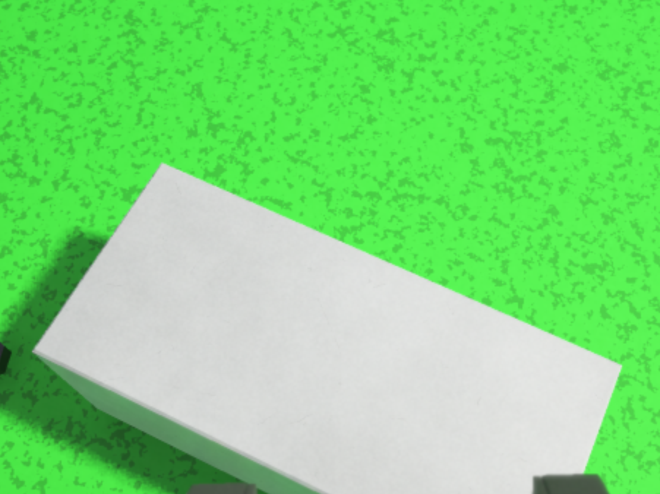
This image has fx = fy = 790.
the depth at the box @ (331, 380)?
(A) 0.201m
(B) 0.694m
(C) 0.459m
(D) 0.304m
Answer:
A
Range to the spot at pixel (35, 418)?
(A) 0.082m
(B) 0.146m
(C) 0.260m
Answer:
C
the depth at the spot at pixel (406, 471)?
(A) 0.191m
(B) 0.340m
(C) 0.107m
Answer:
A
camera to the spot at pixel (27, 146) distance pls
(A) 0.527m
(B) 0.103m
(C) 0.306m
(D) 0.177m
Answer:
C
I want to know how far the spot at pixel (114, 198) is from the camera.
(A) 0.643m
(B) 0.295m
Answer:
B
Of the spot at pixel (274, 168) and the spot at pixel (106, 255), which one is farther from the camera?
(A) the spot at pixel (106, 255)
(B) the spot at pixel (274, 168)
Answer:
B
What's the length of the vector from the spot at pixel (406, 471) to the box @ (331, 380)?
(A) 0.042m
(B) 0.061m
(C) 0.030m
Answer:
C
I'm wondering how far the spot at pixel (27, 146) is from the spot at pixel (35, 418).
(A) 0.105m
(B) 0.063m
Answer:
A
